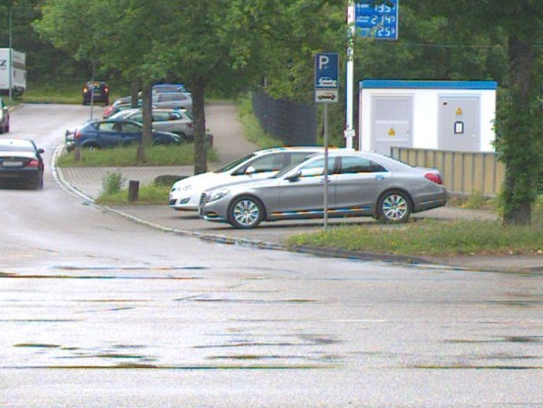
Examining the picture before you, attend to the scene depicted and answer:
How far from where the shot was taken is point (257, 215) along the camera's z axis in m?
55.4

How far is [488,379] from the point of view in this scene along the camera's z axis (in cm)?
1940

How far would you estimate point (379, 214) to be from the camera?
4763 centimetres

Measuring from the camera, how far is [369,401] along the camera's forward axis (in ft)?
57.7

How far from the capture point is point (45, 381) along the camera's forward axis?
1902cm

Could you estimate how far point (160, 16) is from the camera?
71.8m

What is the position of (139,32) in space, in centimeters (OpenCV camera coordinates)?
(-325, -422, 6771)

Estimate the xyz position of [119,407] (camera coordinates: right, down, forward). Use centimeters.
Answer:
(-95, 127, 1719)

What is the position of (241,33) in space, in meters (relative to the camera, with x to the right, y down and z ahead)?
(-0.72, -4.13, 66.69)

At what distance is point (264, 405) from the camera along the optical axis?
17167 mm

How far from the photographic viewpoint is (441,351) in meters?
22.3

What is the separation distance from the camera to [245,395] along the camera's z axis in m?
17.8
